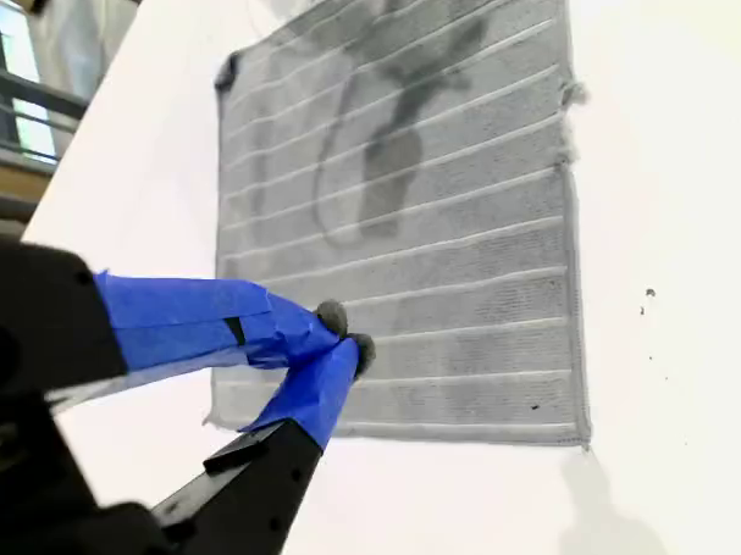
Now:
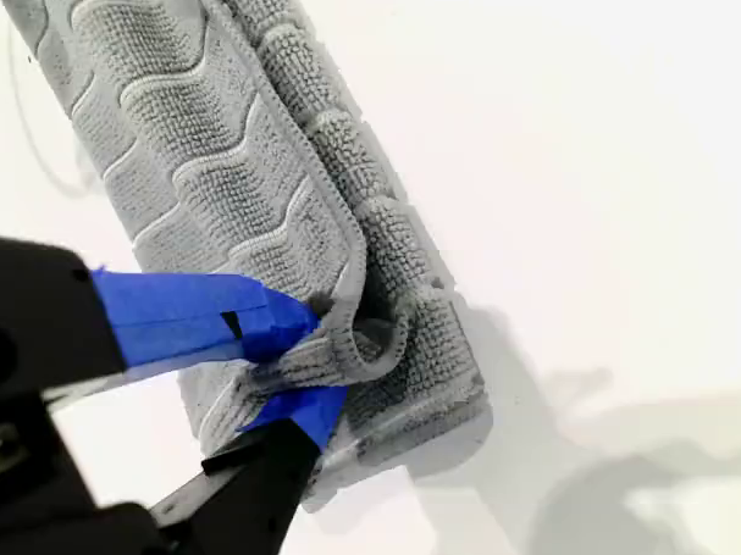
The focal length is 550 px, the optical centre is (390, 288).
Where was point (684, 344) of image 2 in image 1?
[469, 454]
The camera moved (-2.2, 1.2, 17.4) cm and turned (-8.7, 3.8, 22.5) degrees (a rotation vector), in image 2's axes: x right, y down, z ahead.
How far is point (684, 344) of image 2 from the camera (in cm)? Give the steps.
Match in image 1: (469, 454)
Lens distortion: small
With the camera's turn undone = (469, 454) rotated by (8.7, -3.8, -22.5) degrees = (470, 333)
Disparity in x = 470 - 684 = -214 px
Pixels from centre = 470 - 390 = 80 px
Depth = (focal length * move right - pixels from centre * move ahead) / disparity = (550 * (-2.2) - 80 * 17.4) / (-214) = (-1210 - 1392) / (-214) = -2602 / (-214) = 12.2 cm
